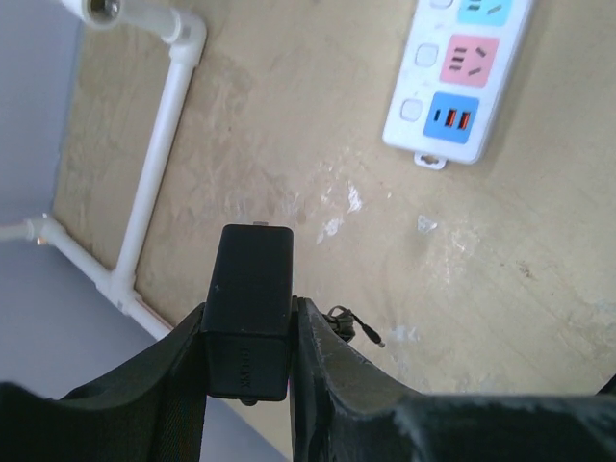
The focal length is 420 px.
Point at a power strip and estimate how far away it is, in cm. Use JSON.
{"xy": [466, 34], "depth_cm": 30.2}
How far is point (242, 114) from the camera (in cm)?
45.2
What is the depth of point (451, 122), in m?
0.32
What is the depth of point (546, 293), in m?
0.33
